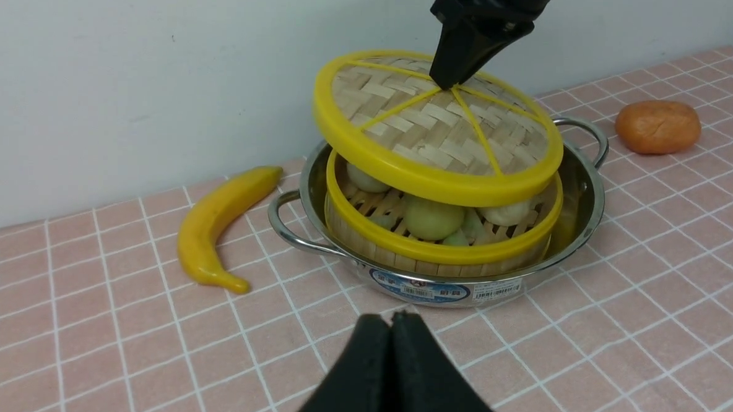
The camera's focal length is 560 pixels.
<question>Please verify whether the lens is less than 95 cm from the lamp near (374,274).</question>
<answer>Lamp not visible</answer>
